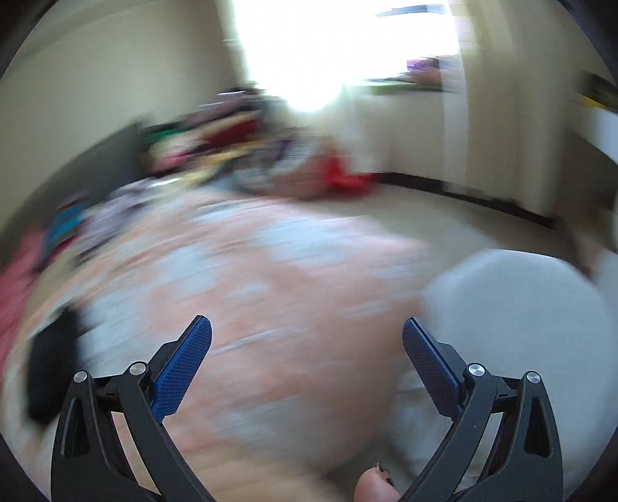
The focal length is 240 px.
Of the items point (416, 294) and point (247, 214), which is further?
point (247, 214)

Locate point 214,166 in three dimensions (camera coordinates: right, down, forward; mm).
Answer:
(-671, -634, 1550)

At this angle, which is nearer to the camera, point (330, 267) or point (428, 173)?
point (330, 267)

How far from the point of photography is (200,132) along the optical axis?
149.0cm

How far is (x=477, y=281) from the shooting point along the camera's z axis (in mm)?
247

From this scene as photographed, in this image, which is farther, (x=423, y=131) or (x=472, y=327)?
(x=423, y=131)

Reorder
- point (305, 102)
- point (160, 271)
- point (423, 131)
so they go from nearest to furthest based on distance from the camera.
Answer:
1. point (160, 271)
2. point (423, 131)
3. point (305, 102)

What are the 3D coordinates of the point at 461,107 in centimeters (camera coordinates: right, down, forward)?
(84.7, -80.0, 90.6)

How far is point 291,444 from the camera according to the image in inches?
5.18

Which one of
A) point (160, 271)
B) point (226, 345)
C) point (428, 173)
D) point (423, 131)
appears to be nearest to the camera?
point (226, 345)

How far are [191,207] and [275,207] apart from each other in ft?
0.966

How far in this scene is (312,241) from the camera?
319mm

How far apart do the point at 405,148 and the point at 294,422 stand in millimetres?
1543

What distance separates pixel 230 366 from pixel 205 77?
2830 millimetres

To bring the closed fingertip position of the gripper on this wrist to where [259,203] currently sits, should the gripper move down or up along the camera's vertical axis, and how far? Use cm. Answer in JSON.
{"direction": "up", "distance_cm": 13.8}

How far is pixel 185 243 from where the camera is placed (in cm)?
40.2

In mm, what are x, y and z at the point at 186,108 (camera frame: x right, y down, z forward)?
(-1260, -1514, 1903)

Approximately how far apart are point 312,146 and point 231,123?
717mm

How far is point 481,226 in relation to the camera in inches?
38.96

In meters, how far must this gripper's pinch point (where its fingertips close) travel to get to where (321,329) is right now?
0.083

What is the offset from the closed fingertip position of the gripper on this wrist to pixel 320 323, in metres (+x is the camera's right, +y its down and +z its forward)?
(0.011, 0.028, 0.081)

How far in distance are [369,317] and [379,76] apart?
148.7 cm

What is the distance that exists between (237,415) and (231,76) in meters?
2.786

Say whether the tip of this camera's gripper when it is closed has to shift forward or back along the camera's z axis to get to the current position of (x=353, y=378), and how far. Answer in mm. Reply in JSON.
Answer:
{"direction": "forward", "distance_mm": 37}

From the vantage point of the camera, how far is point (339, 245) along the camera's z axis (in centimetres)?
30.0

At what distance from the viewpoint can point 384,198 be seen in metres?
1.386

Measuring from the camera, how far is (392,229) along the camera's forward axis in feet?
3.700
